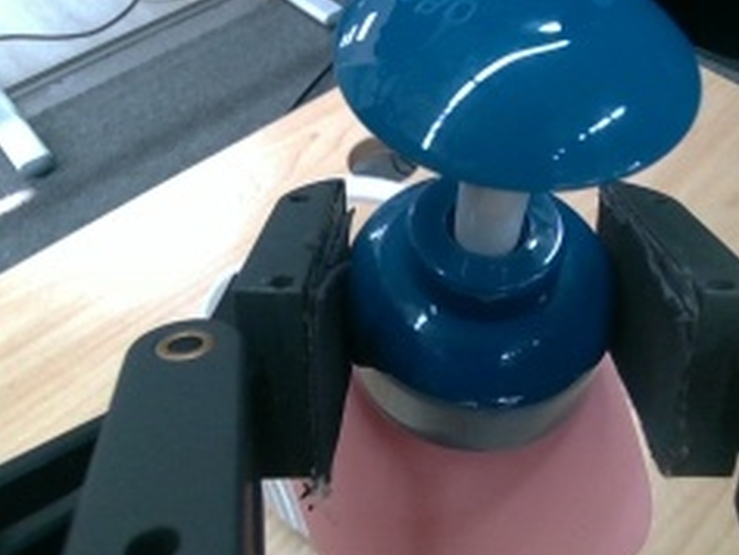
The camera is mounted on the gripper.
What distance is the spot at pixel (210, 95) from the camera at in m? Leave out the unit.
1.55
Check which of the spot at pixel (73, 57) and the spot at pixel (188, 310) is farther from the camera.
spot at pixel (73, 57)
How far from the camera would you say the spot at pixel (129, 307) is in m? Leave out the unit.
0.40
camera to the spot at pixel (116, 257) distance pls
Report lengths in m. Leave out the unit.
0.43
Determine whether the spot at pixel (148, 85) is positioned at a distance of less than 3 m from the camera.
yes
How far from the spot at pixel (188, 310) is the spot at pixel (129, 307) in m? Leave out the unit.
0.03
